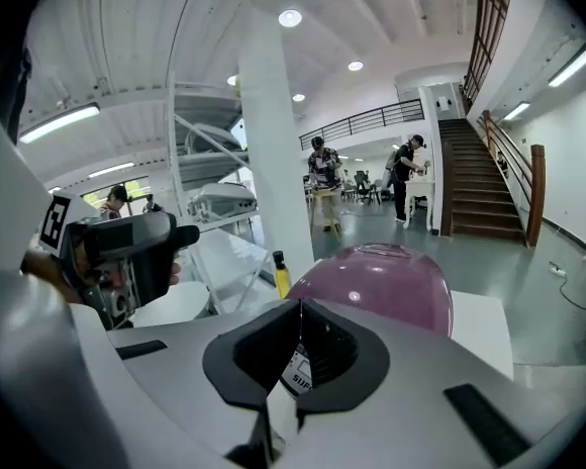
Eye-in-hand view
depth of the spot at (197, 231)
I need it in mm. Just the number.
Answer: 184
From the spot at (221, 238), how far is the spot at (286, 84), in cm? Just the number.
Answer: 185
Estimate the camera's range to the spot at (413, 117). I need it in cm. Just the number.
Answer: 376
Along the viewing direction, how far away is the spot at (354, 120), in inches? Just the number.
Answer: 205
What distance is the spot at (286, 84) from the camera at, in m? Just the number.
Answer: 0.74
